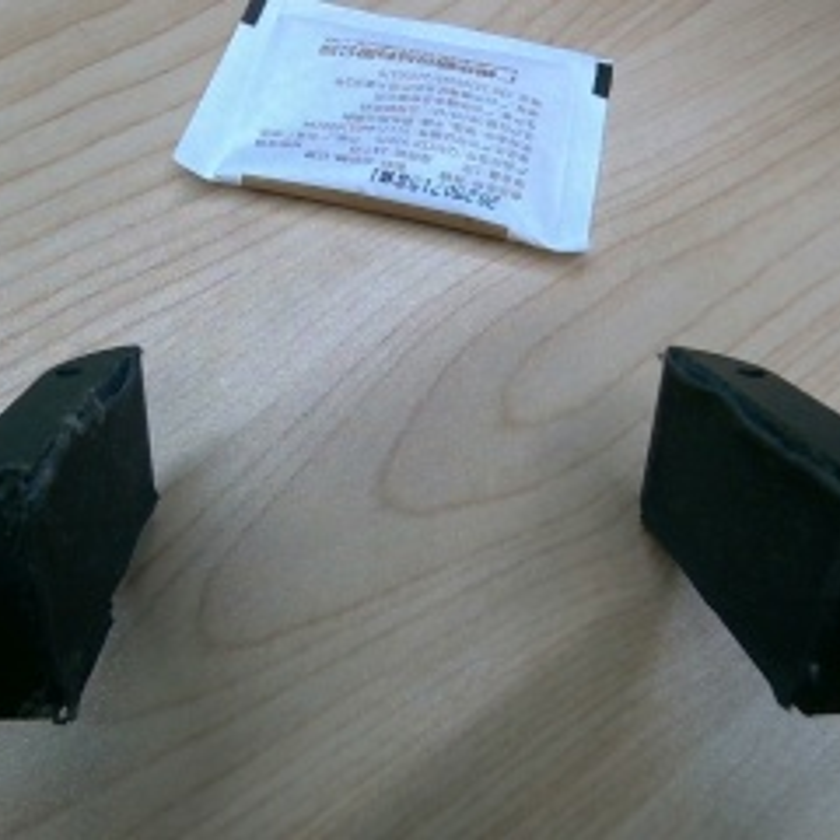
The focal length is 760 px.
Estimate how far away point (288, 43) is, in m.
0.141
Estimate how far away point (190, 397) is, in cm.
11.0
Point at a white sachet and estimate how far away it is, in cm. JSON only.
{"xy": [390, 113], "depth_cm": 13.3}
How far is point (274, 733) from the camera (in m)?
0.091
